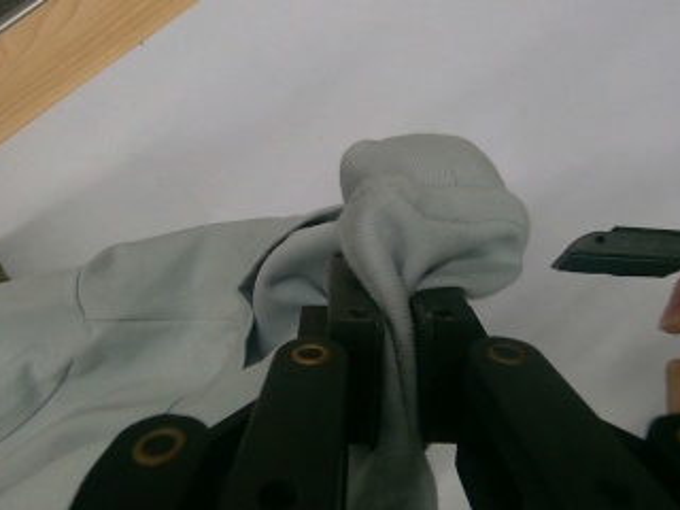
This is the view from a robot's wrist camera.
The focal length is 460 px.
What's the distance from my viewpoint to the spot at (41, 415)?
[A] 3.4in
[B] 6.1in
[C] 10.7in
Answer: [C]
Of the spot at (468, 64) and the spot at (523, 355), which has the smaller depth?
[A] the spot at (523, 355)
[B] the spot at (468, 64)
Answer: [A]
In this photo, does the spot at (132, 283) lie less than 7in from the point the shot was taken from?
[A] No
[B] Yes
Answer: [A]
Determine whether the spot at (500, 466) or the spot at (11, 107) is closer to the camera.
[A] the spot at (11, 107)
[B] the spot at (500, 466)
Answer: [B]
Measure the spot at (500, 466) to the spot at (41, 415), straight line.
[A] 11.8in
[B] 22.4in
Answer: [A]
